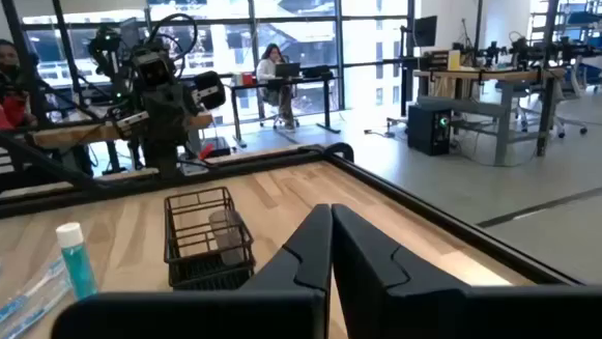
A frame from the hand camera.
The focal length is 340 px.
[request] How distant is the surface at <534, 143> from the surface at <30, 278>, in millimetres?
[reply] 3941
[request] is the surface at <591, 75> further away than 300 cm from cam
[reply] yes
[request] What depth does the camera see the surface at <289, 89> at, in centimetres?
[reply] 416.9
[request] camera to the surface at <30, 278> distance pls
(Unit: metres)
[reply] 0.437
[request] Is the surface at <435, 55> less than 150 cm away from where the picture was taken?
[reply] no
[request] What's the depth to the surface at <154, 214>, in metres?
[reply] 0.597
